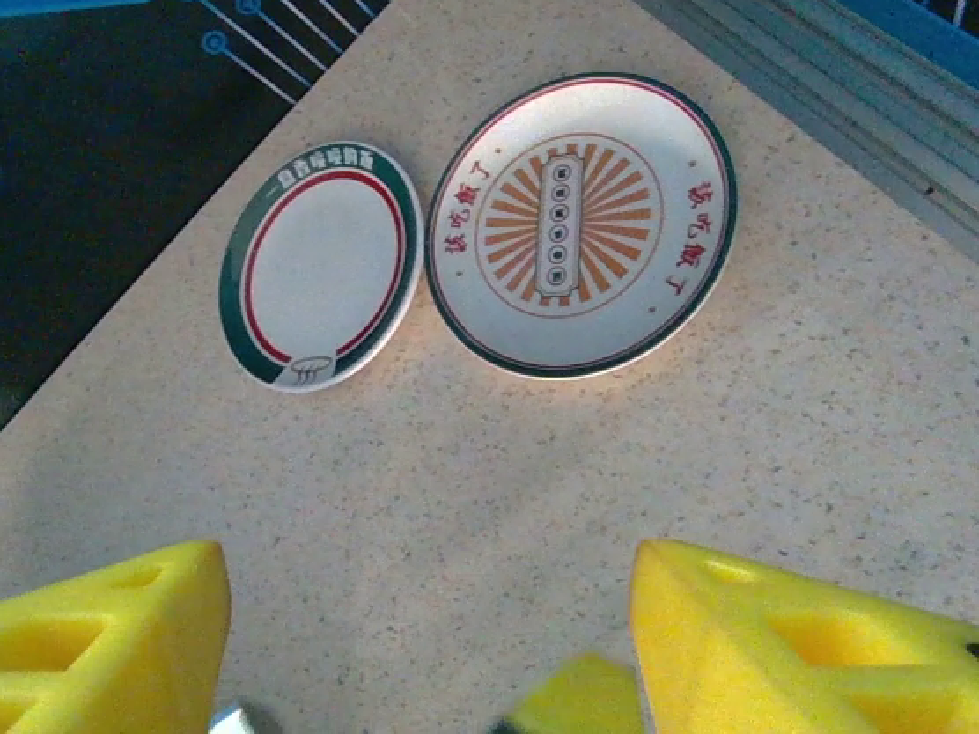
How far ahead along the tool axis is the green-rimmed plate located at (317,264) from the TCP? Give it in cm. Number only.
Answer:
39.2
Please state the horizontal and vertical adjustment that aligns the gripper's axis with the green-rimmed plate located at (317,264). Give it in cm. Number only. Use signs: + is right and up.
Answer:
(-7.5, -11.2)
